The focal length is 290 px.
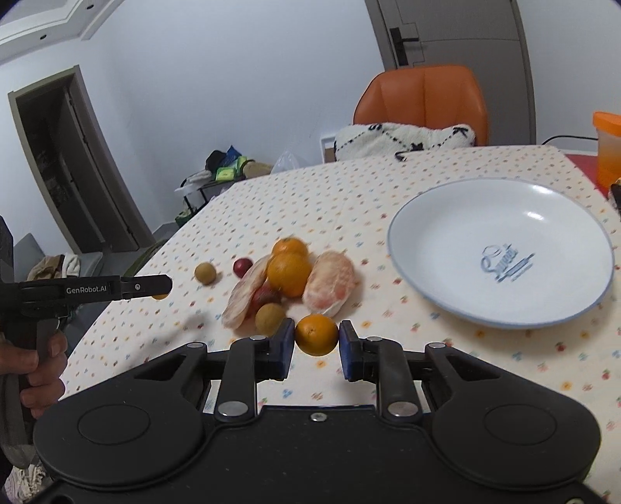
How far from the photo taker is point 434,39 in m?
1.173

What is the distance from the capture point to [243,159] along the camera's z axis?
1.881m

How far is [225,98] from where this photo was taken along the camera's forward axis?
1726 mm

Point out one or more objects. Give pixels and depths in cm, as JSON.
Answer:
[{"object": "brown round fruit", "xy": [269, 318], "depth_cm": 23.2}, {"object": "empty white bowl", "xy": [501, 248], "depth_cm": 23.4}]

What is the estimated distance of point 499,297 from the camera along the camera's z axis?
0.194 m

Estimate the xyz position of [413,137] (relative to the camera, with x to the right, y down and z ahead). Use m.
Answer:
(0.289, -0.364, 0.801)

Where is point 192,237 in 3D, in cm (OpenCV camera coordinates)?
(-21.9, -3.4, 47.0)

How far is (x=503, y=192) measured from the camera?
26.4 centimetres

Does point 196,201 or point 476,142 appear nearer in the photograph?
point 476,142

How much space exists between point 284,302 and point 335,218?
15.4cm

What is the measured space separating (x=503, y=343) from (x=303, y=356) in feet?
0.491

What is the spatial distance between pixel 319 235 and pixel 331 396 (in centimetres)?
21.2

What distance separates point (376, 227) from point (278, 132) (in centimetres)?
170.5

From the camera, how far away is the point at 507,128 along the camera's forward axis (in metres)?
1.344

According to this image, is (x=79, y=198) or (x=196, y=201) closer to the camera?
(x=196, y=201)

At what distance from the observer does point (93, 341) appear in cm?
30.1

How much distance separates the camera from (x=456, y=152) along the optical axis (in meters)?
0.469

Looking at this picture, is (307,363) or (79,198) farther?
(79,198)
